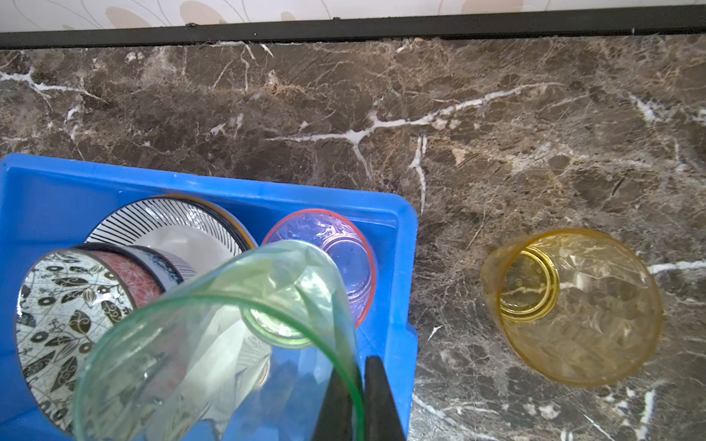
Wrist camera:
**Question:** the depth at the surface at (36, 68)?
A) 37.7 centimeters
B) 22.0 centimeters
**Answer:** A

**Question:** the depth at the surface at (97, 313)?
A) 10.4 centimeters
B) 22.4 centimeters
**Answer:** B

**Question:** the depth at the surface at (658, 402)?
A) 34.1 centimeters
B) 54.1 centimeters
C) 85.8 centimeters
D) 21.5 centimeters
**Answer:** D

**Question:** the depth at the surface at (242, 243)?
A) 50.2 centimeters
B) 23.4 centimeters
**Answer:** B

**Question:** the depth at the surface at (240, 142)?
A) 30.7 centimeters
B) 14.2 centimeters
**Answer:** A

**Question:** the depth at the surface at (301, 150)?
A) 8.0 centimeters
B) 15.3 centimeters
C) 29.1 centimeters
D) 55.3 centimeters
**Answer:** C

